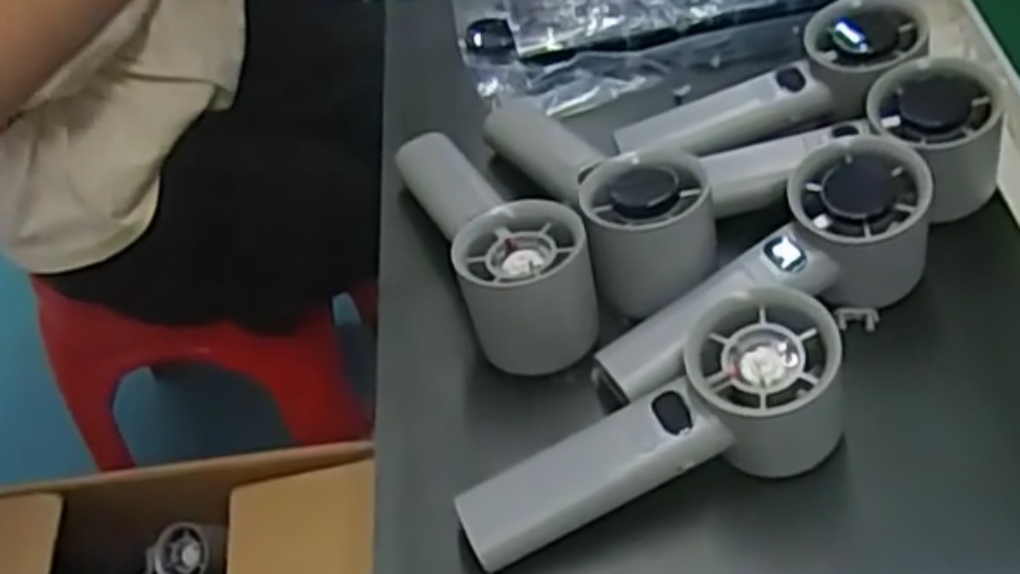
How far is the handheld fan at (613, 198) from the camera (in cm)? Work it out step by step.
Edges: (512, 98), (668, 304)
Real span ≈ 12.7 cm
Span in the image = √((668 − 512)² + (304 − 98)²) = 258 px
Focal length ≈ 1040 px
Depth = focal length × real span / span in the image = 1040 × 12.7 / 258 = 51.2 cm
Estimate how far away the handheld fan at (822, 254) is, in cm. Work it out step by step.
Edges: (629, 402), (905, 144)
Real span ≈ 16.4 cm
Span in the image = √((905 − 629)² + (402 − 144)²) = 378 px
Depth = focal length × real span / span in the image = 1040 × 16.4 / 378 = 45.1 cm
